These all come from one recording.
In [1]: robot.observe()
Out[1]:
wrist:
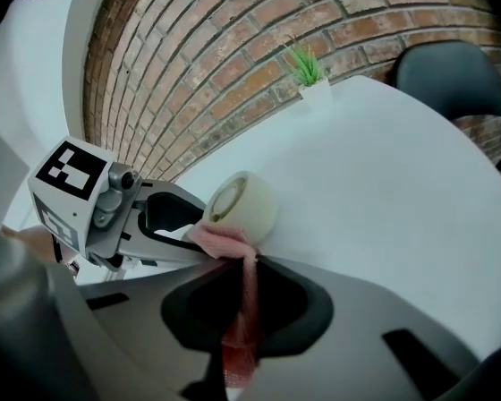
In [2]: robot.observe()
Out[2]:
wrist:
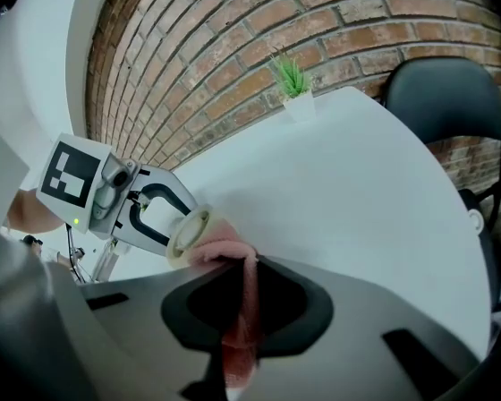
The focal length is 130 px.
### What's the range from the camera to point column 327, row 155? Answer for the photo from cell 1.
About 13.7 centimeters

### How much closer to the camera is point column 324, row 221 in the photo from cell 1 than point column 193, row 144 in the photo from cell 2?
37.8 centimeters

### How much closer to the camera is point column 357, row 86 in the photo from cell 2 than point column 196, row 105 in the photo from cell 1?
13.6 centimeters

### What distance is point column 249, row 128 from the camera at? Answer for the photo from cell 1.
About 36.7 centimeters

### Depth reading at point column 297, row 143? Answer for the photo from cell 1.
About 18.6 centimeters

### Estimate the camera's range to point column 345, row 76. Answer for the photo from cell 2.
About 19.1 centimeters

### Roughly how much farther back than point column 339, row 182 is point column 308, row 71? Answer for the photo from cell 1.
About 4.0 centimeters

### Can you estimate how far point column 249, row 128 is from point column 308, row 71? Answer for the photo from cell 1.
About 23.7 centimeters

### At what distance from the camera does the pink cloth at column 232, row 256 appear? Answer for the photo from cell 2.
About 10.4 centimeters

